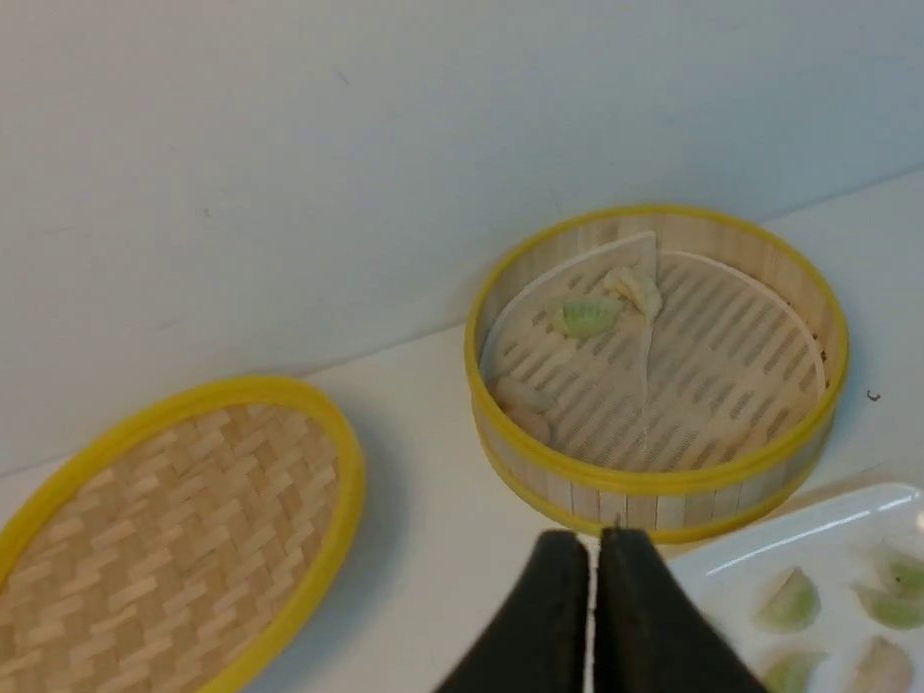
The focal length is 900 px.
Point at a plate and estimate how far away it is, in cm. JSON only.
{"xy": [822, 538], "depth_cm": 56.3}
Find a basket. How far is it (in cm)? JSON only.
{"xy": [671, 443], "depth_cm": 58.8}
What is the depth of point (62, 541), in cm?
59.4
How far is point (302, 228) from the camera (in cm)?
59.3
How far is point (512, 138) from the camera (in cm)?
60.8
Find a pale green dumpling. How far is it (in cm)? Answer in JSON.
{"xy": [791, 611], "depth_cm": 53.0}
